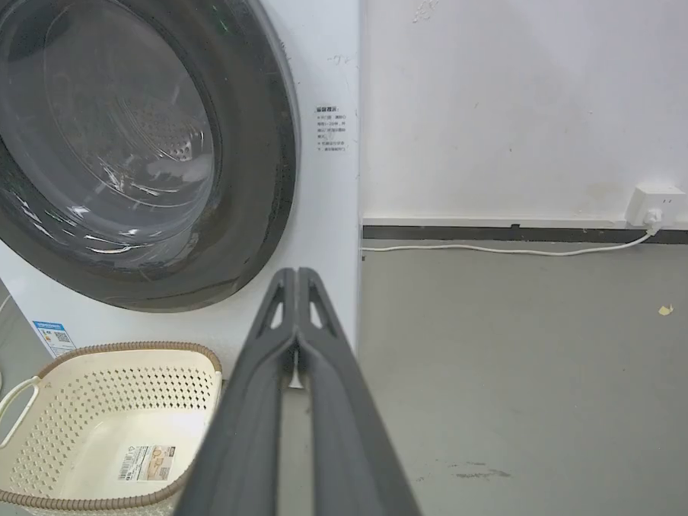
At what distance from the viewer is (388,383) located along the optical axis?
27.35 inches

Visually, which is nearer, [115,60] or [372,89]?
[115,60]

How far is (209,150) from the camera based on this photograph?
428mm

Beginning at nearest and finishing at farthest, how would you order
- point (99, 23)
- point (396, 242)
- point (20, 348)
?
1. point (99, 23)
2. point (20, 348)
3. point (396, 242)

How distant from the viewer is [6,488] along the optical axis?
390mm

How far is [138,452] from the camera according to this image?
0.555 meters

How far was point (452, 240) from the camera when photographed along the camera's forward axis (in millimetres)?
1065

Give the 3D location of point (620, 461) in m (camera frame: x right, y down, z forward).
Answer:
(0.402, 0.297, 0.587)

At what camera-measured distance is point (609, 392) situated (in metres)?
0.684

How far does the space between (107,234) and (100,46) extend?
9.52 inches

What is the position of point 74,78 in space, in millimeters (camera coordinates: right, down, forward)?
(-323, -217, 399)

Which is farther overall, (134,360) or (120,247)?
(134,360)

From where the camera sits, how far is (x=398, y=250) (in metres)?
1.045

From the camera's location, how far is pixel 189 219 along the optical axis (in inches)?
17.81

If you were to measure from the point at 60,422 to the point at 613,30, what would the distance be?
124.4 centimetres

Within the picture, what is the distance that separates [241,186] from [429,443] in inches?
19.27

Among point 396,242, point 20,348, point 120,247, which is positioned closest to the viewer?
point 120,247

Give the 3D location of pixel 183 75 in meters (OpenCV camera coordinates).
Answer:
(-0.174, -0.199, 0.382)

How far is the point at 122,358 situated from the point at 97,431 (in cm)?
15.1

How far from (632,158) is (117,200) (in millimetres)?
1086

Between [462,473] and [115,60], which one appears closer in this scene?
[115,60]

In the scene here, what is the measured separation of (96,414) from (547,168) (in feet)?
3.577

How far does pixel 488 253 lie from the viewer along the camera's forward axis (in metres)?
1.030
